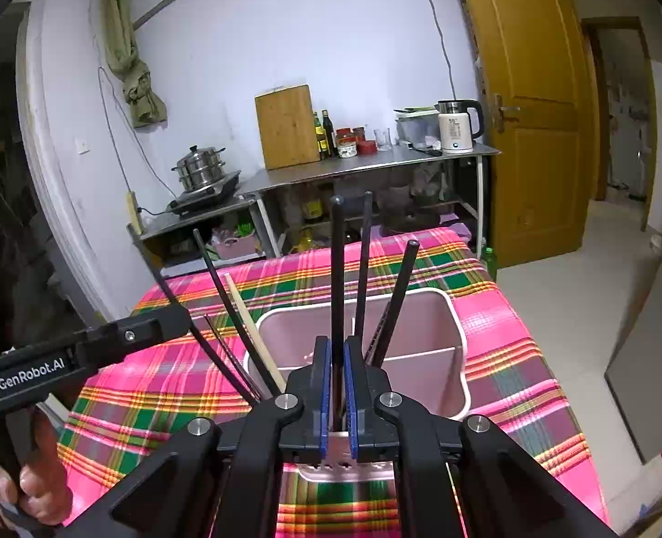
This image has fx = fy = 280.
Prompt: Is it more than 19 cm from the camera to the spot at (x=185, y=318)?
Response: no

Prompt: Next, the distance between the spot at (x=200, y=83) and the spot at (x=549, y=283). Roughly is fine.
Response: 233 cm

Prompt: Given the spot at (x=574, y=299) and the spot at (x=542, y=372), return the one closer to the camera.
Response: the spot at (x=542, y=372)

